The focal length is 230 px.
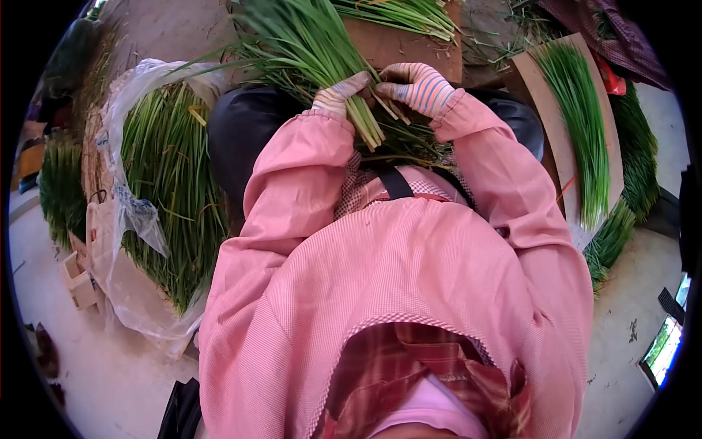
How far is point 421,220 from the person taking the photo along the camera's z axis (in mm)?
203

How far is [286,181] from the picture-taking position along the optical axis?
10.69 inches

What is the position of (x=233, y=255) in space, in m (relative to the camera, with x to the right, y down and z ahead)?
(-0.150, 0.041, 0.249)

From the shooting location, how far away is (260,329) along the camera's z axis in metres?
0.137

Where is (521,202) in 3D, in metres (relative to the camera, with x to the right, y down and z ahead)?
(0.200, -0.024, 0.212)

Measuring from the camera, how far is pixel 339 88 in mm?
254

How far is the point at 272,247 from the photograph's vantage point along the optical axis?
0.263m

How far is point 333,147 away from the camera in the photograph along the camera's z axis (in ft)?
0.885

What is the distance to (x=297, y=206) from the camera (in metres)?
0.267

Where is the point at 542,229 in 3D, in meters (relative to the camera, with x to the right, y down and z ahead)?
(0.211, 0.008, 0.184)

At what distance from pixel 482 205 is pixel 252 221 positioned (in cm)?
31.7

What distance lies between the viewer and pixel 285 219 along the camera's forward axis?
0.851 ft

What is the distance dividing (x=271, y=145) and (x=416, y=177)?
8.09 inches

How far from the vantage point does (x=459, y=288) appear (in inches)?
6.56
